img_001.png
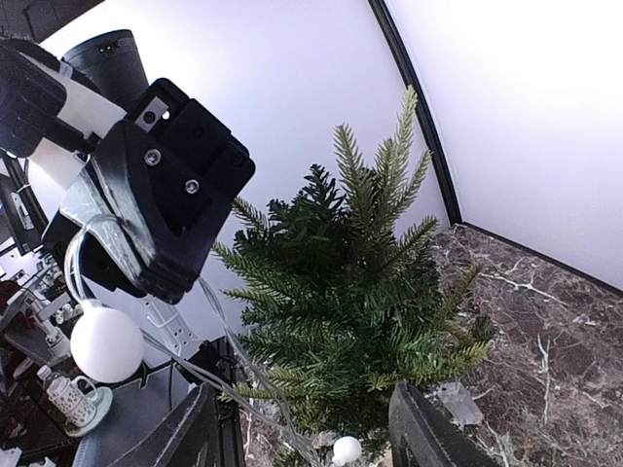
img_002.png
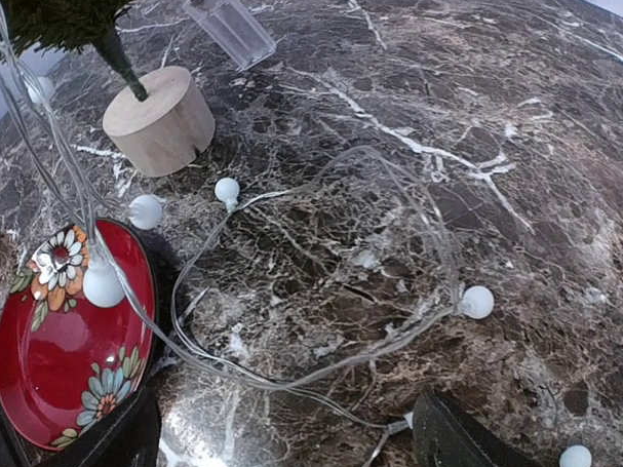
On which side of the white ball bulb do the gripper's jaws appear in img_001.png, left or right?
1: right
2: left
1
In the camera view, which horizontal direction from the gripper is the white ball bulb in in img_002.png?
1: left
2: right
2
